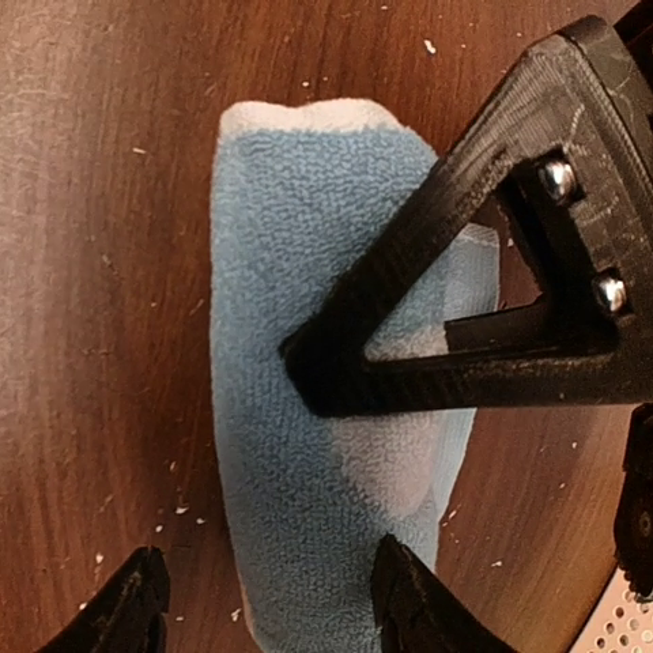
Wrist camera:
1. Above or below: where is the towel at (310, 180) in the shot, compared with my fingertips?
In the shot, the towel at (310, 180) is above the fingertips.
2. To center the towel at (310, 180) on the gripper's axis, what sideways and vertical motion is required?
It's 0.7 centimeters to the right and 7.8 centimeters up.
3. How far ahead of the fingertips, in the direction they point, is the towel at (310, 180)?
Close to 2.4 centimeters.
